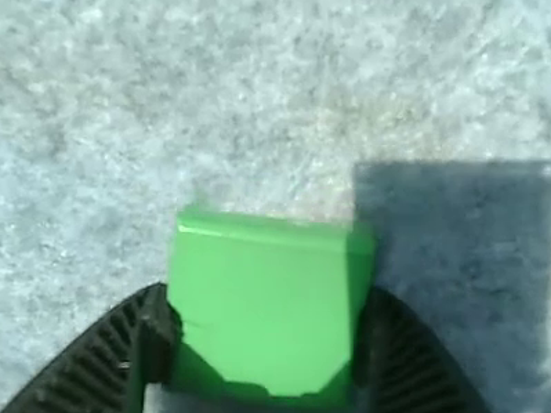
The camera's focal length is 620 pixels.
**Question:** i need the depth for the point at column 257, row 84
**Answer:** 0.109 m

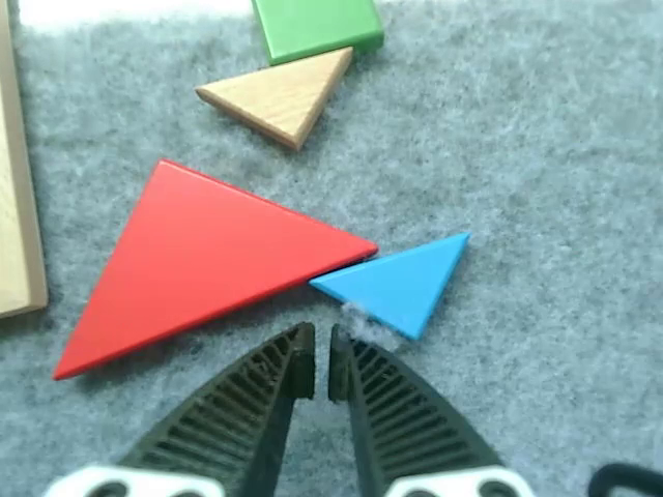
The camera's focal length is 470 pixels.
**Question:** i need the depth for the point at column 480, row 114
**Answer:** 0.145 m

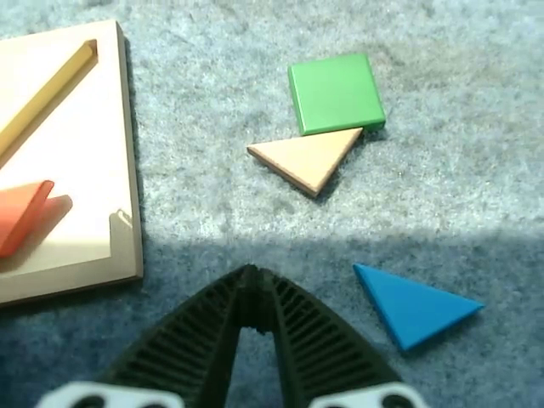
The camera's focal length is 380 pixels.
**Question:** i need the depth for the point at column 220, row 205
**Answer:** 0.160 m

